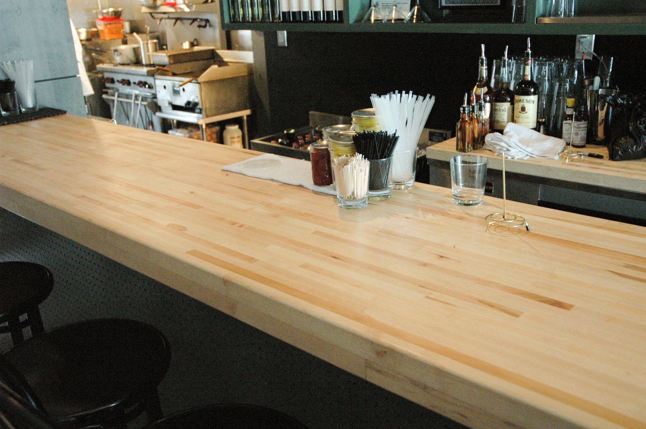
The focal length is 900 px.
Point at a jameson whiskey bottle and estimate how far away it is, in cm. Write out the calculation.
Location: (526, 95)
Endpoints: (525, 126), (528, 37)
Span in pixels = √((528 − 525)² + (126 − 37)²) = 89 px
Real span ≈ 30.5 cm
Distance = focal length × real span / span in pixels = 900 × 30.5 / 89 = 308.4 cm
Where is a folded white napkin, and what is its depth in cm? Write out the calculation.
Location: (279, 170)
Endpoints: (225, 165), (336, 191)
Span in pixels = √((336 − 225)² + (191 − 165)²) = 114 px
Real span ≈ 32.2 cm
Distance = focal length × real span / span in pixels = 900 × 32.2 / 114 = 254.2 cm
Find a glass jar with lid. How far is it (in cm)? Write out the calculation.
Location: (320, 164)
Endpoints: (318, 141), (323, 186)
Span in pixels = √((323 − 318)² + (186 − 141)²) = 45 px
Real span ≈ 11.7 cm
Distance = focal length × real span / span in pixels = 900 × 11.7 / 45 = 234.0 cm
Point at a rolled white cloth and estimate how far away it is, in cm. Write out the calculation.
Location: (523, 143)
Endpoints: (484, 139), (564, 147)
Span in pixels = √((564 − 484)² + (147 − 139)²) = 80 px
Real span ≈ 26.7 cm
Distance = focal length × real span / span in pixels = 900 × 26.7 / 80 = 300.4 cm
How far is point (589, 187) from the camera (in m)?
2.818
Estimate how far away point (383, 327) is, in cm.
176.8
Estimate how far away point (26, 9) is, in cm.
365.6
